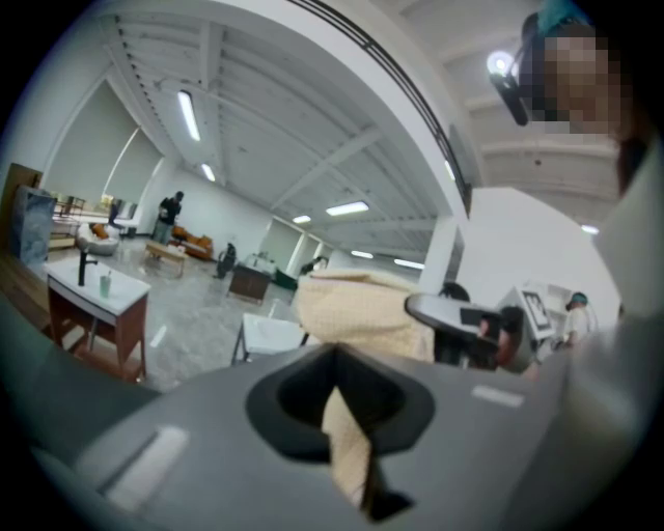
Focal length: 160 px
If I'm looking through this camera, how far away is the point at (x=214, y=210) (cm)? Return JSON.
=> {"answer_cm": 410}
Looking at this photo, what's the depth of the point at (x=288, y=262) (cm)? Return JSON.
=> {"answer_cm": 539}
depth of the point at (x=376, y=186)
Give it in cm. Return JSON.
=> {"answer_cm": 238}
